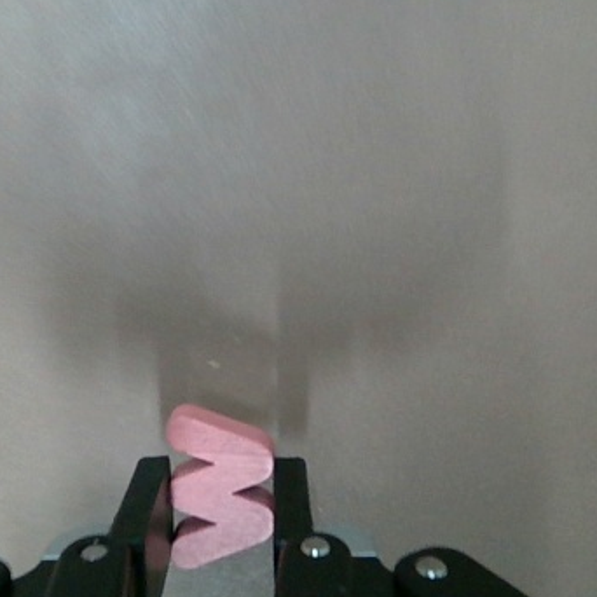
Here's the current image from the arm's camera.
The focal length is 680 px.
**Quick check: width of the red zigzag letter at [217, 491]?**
Looks like 2.0 cm.

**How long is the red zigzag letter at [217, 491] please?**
Best guess, 3.1 cm.

